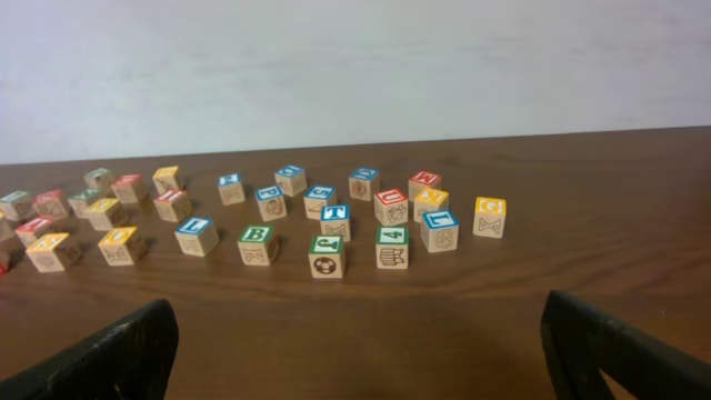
Q1. gripper aperture needed for the block at (327, 256) (centimeters)? Number only.
A1. 3.2

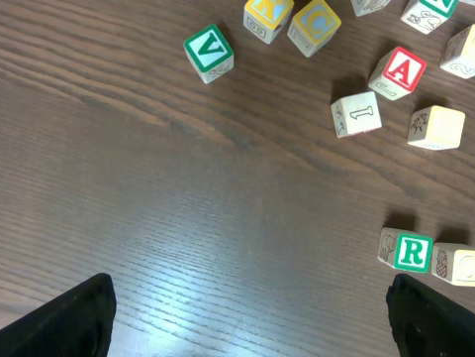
Q2. gripper aperture needed for the pale block at (355, 108) (centimeters)? Number only.
A2. 3.6

